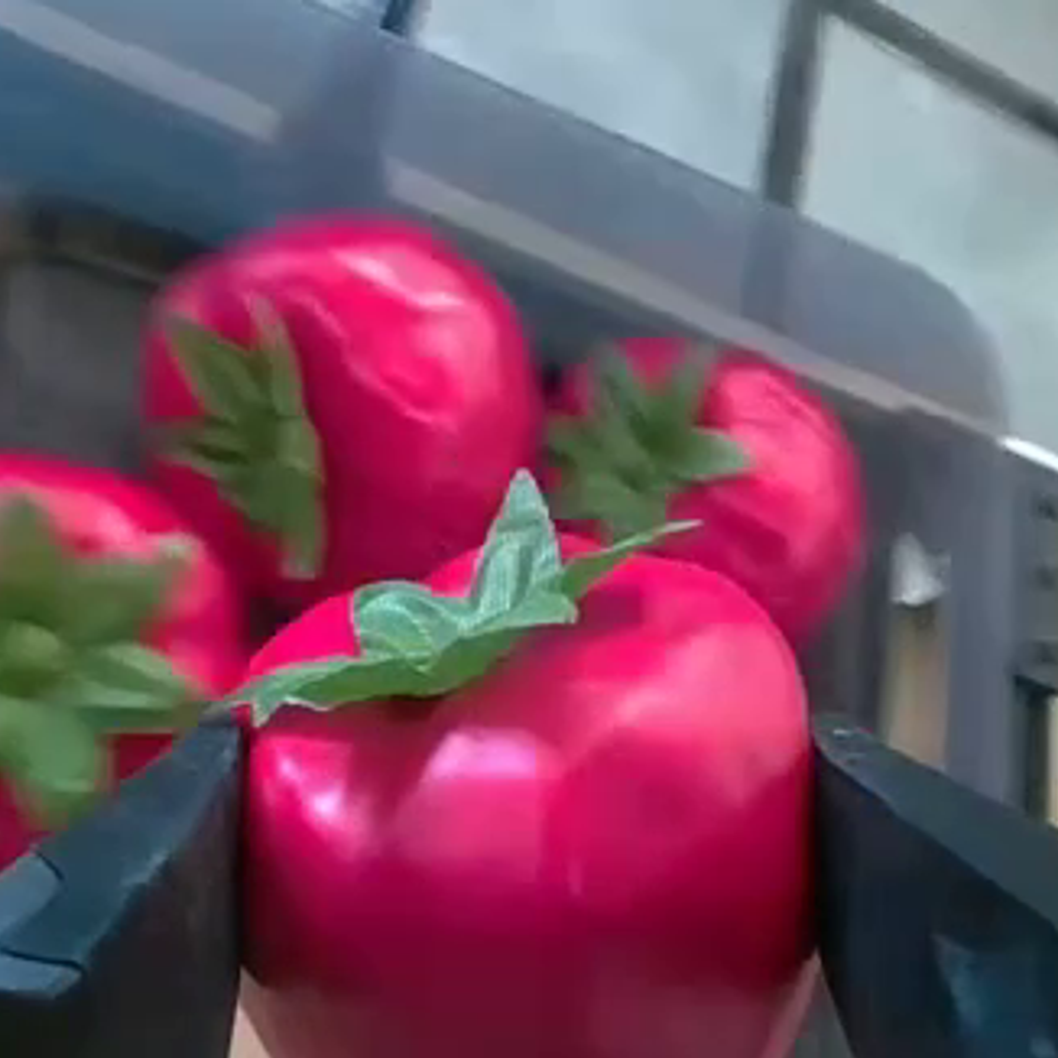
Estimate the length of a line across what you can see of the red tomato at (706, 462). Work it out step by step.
Real span ~ 5.9 cm
Edge pixels: (566, 391), (861, 541)
Span in pixels = sqrt((861 - 566)**2 + (541 - 391)**2) = 331 px
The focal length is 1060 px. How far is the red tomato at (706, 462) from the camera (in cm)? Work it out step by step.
Depth = focal length * real span / span in pixels = 1060 * 5.9 / 331 = 18.9 cm
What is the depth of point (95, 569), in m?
0.140
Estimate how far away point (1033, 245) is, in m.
1.677
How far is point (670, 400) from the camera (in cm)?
18.4
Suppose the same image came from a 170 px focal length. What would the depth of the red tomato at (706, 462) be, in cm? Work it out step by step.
Depth = focal length * real span / span in pixels = 170 * 5.9 / 331 = 3.0 cm
